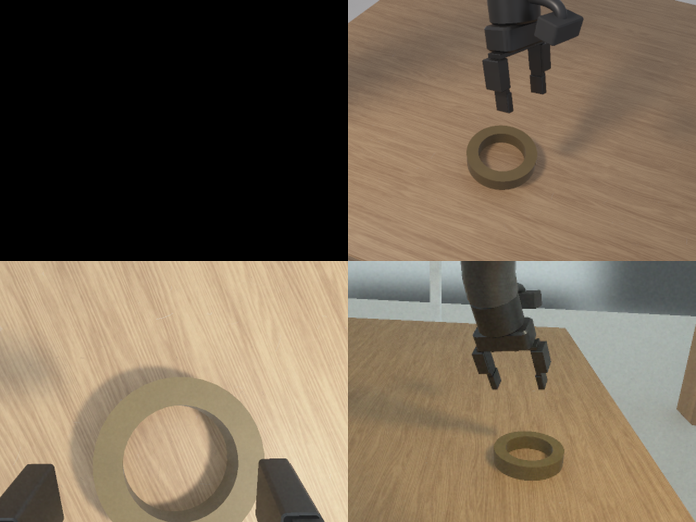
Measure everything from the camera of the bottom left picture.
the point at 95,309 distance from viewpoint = 232 mm
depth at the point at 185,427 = 238 mm
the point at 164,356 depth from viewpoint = 238 mm
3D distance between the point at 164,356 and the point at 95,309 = 58 mm
